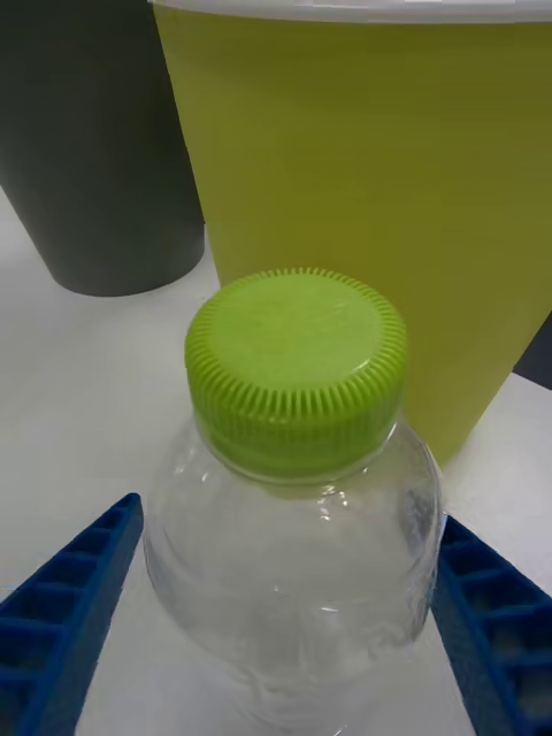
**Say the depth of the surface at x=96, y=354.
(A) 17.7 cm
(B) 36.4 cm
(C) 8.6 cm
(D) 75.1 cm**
B

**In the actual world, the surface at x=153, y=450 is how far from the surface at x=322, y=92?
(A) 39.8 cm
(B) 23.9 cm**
B

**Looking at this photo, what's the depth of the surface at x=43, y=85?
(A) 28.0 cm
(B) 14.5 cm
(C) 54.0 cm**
A

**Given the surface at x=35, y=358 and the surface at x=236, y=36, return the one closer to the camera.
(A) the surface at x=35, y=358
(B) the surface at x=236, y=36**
B

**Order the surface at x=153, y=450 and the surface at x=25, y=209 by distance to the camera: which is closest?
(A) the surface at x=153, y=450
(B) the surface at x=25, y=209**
A

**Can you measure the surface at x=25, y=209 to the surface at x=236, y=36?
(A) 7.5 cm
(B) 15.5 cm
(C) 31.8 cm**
C

